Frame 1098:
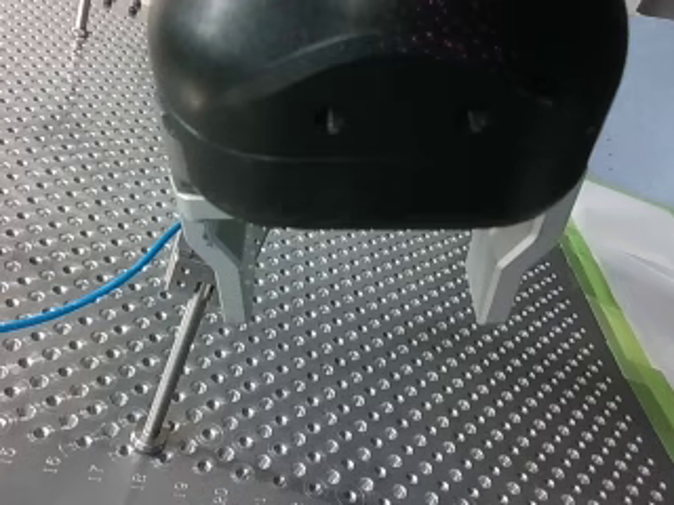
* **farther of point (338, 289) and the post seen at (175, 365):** Point (338, 289).
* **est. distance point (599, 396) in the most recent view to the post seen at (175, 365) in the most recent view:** 35.6 centimeters.
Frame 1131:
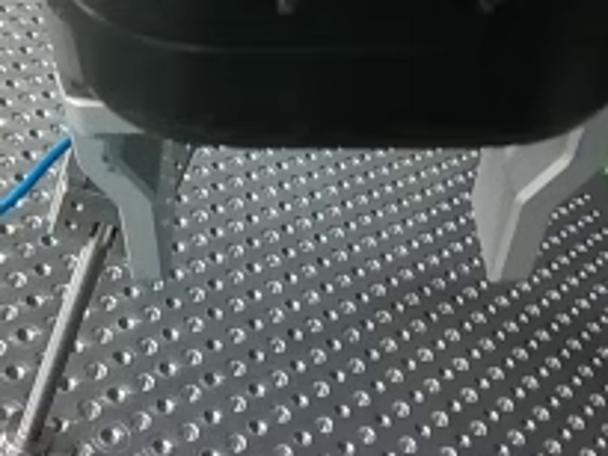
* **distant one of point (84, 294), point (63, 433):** Point (63, 433).
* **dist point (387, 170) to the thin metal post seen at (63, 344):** 32.8 centimeters.
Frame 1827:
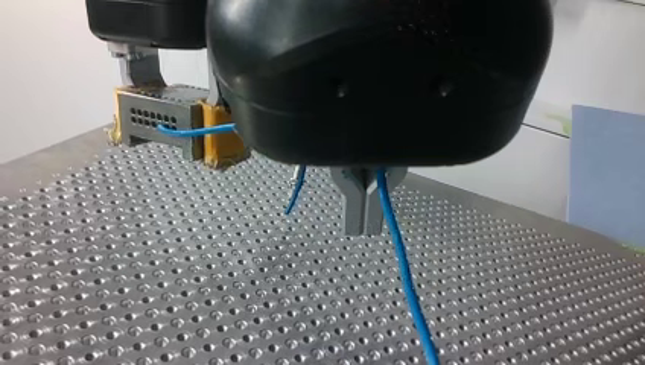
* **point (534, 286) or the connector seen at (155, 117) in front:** The connector seen at (155, 117).
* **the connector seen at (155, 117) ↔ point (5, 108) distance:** 153.3 centimeters.
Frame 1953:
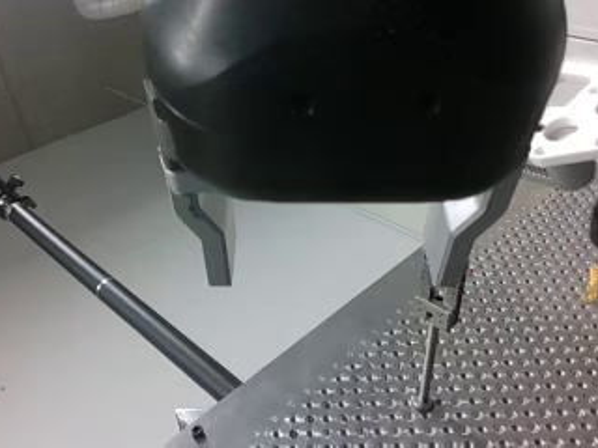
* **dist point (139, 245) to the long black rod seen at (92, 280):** 121.2 centimeters.
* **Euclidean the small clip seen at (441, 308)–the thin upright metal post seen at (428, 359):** 6.4 centimeters.
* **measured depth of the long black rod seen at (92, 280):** 69.5 centimeters.
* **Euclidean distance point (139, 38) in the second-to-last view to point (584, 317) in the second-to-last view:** 48.5 centimeters.
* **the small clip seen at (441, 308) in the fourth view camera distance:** 41.8 centimeters.
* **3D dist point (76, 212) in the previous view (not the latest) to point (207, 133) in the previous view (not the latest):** 28.1 centimeters.
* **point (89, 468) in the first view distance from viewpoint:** 29.7 centimeters.
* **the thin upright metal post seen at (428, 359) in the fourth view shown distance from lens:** 46.1 centimeters.
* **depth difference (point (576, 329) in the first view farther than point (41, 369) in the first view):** 24.4 centimeters.
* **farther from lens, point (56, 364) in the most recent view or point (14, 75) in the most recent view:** Point (14, 75) in the most recent view.
